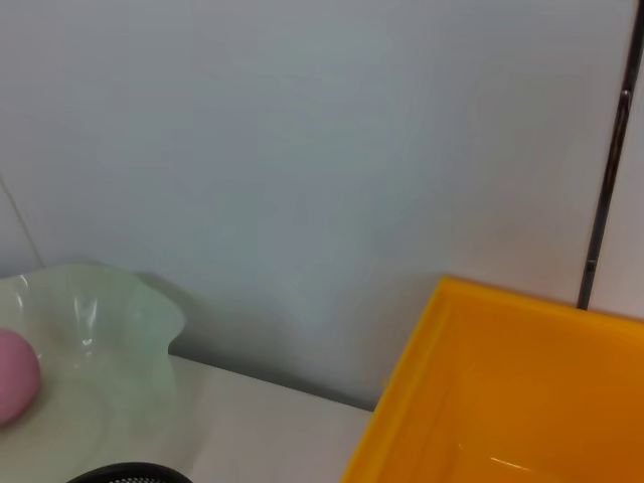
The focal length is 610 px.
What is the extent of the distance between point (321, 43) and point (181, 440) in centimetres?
25.6

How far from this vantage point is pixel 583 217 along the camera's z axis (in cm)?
28.8

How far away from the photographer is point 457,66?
26.8cm

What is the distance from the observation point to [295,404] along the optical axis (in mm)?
403

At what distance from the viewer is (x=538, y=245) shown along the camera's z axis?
30.5cm

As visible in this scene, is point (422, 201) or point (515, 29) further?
point (422, 201)

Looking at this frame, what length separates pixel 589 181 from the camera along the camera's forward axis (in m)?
0.28

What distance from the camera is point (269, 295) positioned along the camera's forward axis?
1.324 ft

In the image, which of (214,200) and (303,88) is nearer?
(303,88)

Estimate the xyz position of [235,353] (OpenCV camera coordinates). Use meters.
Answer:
(-0.069, 0.082, 0.453)

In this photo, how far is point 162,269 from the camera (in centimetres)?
43.3

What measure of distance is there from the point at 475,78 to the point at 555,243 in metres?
0.09

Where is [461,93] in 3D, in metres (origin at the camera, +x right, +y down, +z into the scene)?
(0.059, -0.067, 0.275)

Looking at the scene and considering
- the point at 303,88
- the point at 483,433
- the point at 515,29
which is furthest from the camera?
the point at 483,433

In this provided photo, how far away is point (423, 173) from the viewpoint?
30.6 centimetres

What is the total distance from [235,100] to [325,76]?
5.4cm

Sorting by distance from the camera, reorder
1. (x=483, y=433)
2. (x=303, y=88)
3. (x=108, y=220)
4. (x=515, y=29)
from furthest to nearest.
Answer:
(x=108, y=220), (x=483, y=433), (x=303, y=88), (x=515, y=29)

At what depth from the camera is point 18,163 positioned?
1.405 ft

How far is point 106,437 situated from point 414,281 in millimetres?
221

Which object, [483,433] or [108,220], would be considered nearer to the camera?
[483,433]

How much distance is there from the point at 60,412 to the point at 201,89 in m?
0.24

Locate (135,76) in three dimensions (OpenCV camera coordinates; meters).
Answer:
(-0.106, -0.091, 0.336)

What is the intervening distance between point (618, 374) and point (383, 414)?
128 mm
